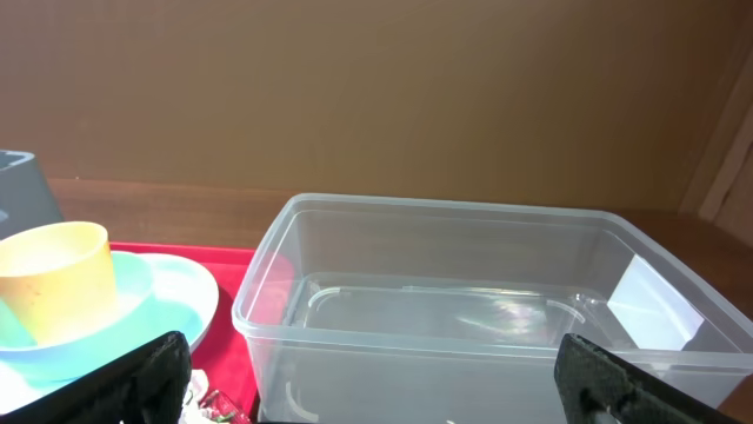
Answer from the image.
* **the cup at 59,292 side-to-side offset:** 22 cm to the left
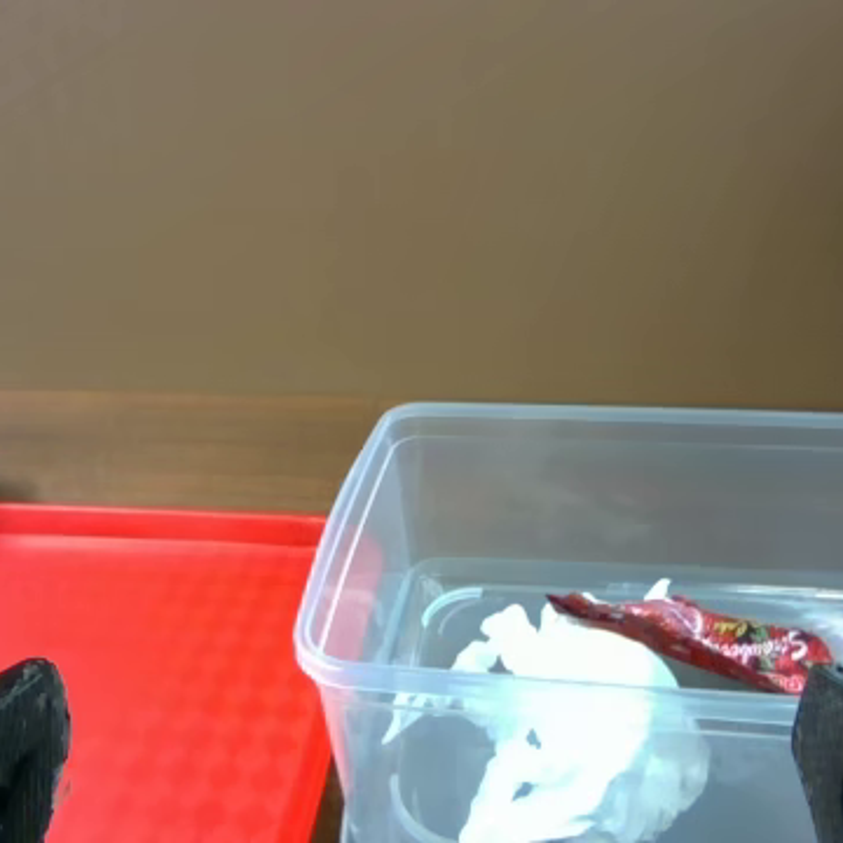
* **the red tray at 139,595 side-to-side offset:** 16 cm to the left
